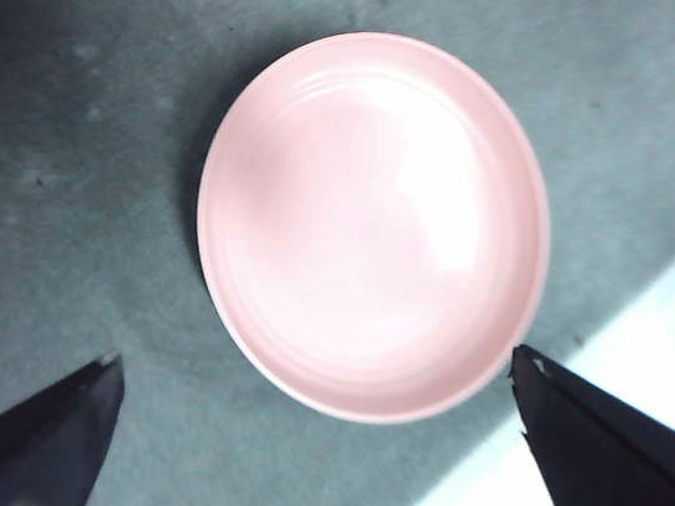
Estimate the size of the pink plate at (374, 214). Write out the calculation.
Real size ≈ 20.3 cm
Edge pixels: (374, 34), (374, 421)
Apparent size = 421 - 34 = 387 px
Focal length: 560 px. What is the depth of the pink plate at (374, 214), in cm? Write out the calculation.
Depth = focal length * real size / apparent size = 560 * 20.3 / 387 = 29.4 cm
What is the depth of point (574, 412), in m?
0.10
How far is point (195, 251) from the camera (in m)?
0.29
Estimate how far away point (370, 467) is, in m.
0.31
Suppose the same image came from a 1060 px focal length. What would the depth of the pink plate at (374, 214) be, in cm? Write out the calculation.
Depth = focal length * real size / apparent size = 1060 * 20.3 / 387 = 55.6 cm
